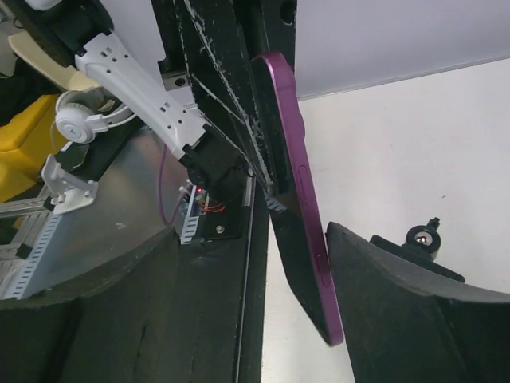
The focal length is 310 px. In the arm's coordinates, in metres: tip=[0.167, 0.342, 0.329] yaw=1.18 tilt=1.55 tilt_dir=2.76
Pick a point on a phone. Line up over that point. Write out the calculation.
Phone: at (292, 207)
Where the gripper would land: (327, 358)
Gap right in the image ≈ 0.021 m, after correcting for the viewing angle (in raw pixels, the point is left of the landing spot)
Gap up in the image ≈ 0.005 m
Image right, in the arm's axes = (cos(yaw), sin(yaw)) = (cos(1.18), sin(1.18)) = (0.381, 0.925)
Image up, in the arm's axes = (-sin(yaw), cos(yaw)) = (-0.925, 0.381)
Move = gap right × image right + gap up × image up = 0.021 × (0.381, 0.925) + 0.005 × (-0.925, 0.381) = (0.003, 0.021) m
Target = tip + move = (0.167, 0.342) + (0.003, 0.021) = (0.170, 0.363) m
Length of the move = √(0.003² + 0.021²) = 0.021 m
Lined up before the move (within 0.02 m)? 0.021 ≥ 0.02, so no
